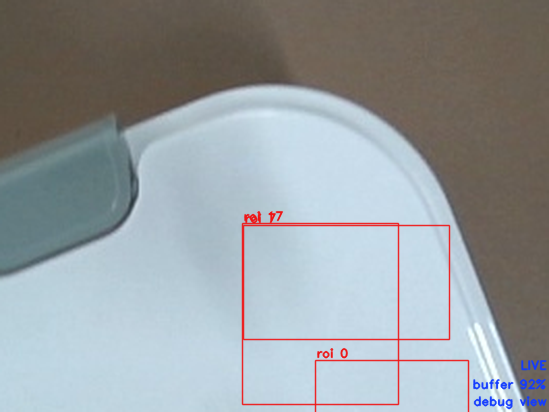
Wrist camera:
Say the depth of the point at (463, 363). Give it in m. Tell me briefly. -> Estimated at 0.253 m.
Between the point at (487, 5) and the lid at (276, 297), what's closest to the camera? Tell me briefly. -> The lid at (276, 297) is closest.
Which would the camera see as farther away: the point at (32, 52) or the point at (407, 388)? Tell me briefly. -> Probably the point at (32, 52).
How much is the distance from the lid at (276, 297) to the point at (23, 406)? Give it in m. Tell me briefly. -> They're about 0.089 m apart.
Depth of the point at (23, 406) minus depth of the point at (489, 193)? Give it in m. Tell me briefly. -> Approximately -0.151 m.
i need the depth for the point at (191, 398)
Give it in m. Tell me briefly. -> Approximately 0.253 m.
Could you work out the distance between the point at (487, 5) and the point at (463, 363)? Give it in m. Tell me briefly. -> Looks like 0.212 m.
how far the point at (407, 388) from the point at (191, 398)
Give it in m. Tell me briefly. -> My estimate is 0.069 m.
